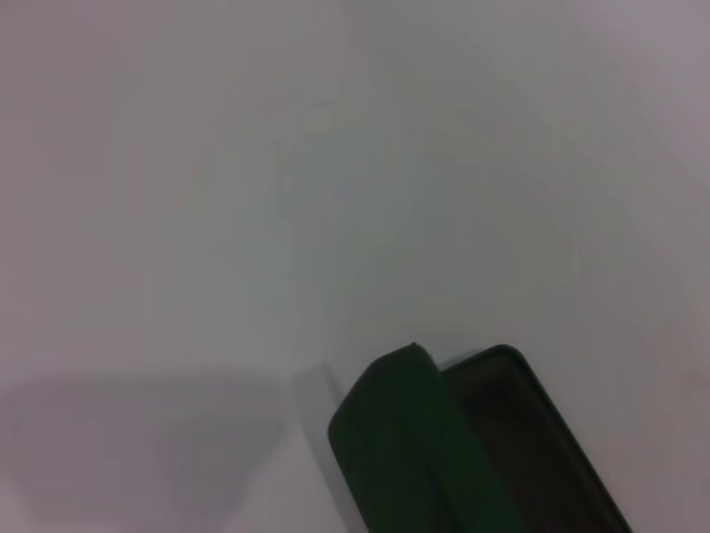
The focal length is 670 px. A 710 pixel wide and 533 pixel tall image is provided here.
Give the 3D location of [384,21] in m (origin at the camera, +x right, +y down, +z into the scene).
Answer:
(0.022, -0.151, 0.414)

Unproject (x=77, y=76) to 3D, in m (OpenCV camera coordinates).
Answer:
(-0.159, -0.114, 0.402)

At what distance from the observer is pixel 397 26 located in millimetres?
414

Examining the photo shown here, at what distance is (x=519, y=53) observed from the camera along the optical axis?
1.346 ft

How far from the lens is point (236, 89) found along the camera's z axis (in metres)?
0.402

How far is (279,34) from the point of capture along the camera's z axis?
1.351 feet

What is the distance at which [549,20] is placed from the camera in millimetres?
416

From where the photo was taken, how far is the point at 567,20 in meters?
0.415

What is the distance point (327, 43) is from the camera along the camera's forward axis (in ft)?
1.347

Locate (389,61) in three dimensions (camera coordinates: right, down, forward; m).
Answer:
(0.025, -0.125, 0.408)

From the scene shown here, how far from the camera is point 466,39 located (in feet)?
1.354

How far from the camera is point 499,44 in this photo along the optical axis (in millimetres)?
412
